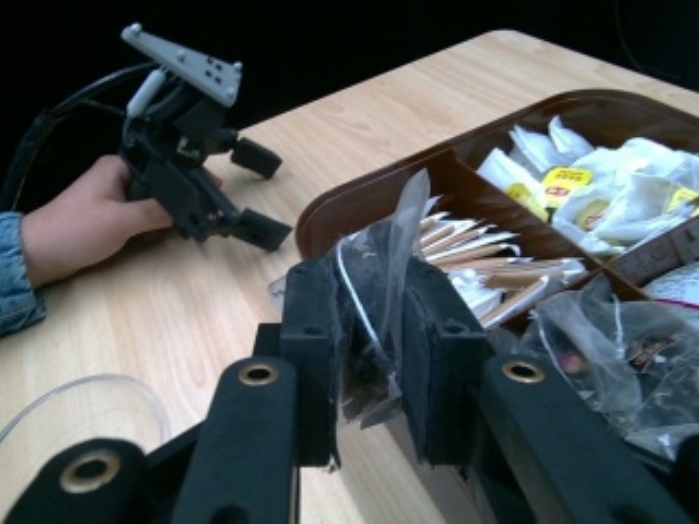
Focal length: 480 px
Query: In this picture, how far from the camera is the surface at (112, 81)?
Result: approx. 32.9 cm
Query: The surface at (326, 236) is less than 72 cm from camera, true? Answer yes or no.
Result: yes
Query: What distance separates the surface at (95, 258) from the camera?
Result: approx. 33.2 cm
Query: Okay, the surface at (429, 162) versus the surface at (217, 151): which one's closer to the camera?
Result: the surface at (429, 162)
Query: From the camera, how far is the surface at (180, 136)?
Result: approx. 31.1 cm
